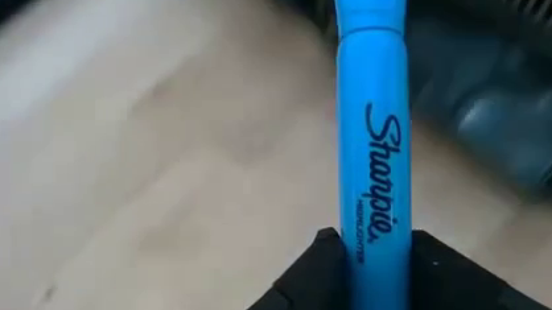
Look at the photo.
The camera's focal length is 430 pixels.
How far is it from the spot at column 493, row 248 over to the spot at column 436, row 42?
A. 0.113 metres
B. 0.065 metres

A

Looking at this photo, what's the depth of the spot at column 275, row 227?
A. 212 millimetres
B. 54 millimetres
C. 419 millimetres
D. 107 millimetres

A

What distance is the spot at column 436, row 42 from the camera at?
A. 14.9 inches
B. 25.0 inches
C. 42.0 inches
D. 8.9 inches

D

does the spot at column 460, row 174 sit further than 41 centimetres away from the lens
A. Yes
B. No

B

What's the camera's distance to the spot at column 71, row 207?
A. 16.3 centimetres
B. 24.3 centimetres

B

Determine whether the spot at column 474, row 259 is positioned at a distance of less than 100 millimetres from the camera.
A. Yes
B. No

B

